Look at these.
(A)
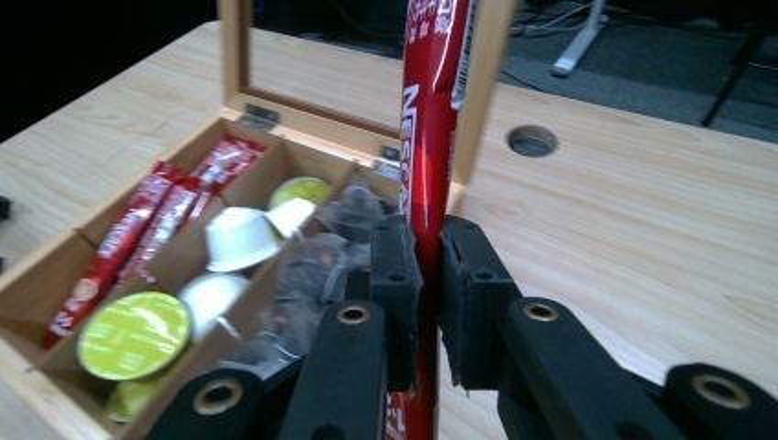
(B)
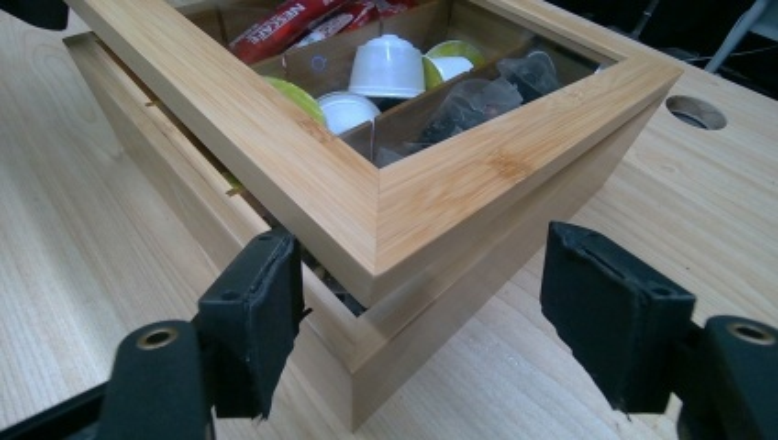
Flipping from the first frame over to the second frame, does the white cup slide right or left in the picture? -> Right.
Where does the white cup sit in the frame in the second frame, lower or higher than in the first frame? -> Higher.
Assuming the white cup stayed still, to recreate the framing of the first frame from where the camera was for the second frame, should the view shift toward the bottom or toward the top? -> Toward the top.
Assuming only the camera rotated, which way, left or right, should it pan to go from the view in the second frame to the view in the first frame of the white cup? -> Right.
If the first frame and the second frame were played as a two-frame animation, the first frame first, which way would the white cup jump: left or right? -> Right.
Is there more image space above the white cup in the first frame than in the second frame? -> Yes.
